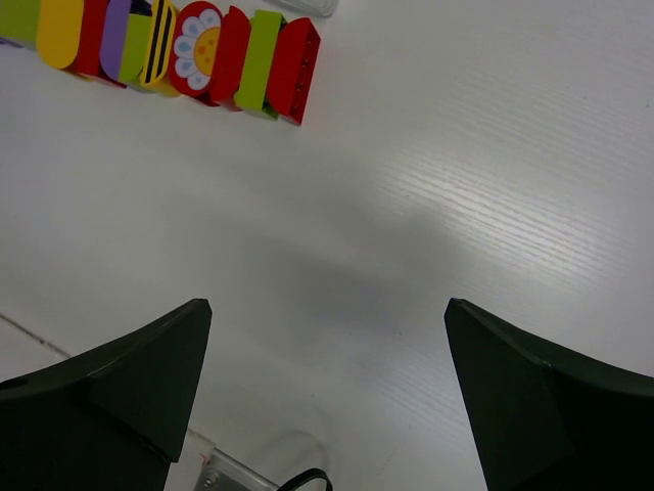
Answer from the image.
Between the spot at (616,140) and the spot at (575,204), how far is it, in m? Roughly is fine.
Around 0.04 m
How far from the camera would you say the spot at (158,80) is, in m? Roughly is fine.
Around 0.28 m
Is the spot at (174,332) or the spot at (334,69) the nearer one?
The spot at (174,332)
